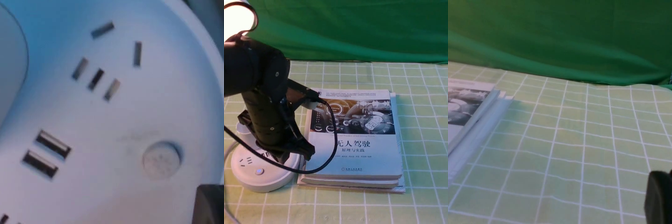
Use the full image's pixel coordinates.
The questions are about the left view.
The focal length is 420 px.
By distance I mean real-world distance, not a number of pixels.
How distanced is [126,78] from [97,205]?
47 millimetres

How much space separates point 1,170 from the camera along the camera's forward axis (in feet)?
0.47

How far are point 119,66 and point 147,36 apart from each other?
1.3 cm

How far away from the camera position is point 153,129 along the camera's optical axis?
0.14 m

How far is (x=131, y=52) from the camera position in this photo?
0.14 metres

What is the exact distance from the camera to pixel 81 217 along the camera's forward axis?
5.97 inches

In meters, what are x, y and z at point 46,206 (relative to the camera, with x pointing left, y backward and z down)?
(0.023, -0.150, 0.034)

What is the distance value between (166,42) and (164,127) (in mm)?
28

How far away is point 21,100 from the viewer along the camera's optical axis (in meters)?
0.14

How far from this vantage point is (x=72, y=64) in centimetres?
13.5

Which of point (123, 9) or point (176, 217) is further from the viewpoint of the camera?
point (176, 217)

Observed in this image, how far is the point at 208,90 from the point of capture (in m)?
0.14

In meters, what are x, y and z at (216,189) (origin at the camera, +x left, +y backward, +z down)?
(-0.027, -0.114, 0.020)

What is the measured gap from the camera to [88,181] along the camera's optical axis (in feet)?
0.48

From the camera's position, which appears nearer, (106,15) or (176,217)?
(106,15)

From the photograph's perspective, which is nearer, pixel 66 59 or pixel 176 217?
pixel 66 59

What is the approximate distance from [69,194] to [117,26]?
0.199 feet
